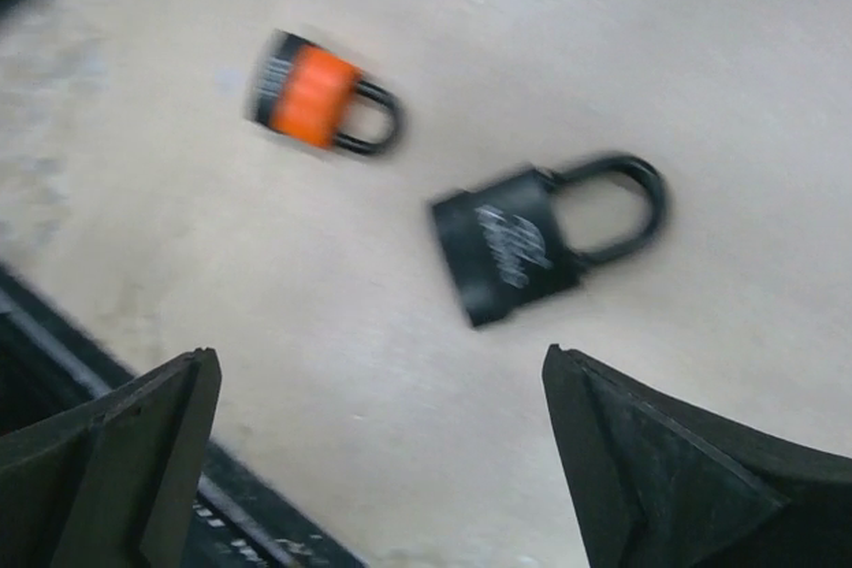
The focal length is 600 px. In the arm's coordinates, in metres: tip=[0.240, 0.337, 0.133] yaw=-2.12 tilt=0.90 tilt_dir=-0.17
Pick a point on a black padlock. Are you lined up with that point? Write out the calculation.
Black padlock: at (513, 263)
Going straight down, the gripper lands at: (486, 313)
Error right in the picture ≈ 0.010 m
Error up in the picture ≈ 0.020 m
Picture right, in the arm's axes = (cos(yaw), sin(yaw)) = (cos(-2.12), sin(-2.12)) = (-0.522, -0.853)
Picture up, in the arm's axes = (-sin(yaw), cos(yaw)) = (0.853, -0.522)
Move = error right * picture right + error up * picture up = 0.010 * (-0.522, -0.853) + 0.020 * (0.853, -0.522) = (0.012, -0.019) m
New position = tip + move = (0.240, 0.337) + (0.012, -0.019) = (0.252, 0.318) m
Length of the move = sqrt(0.012^2 + (-0.019)^2) = 0.022 m
Lined up (within 0.02 m)? 0.022 >= 0.02, so no
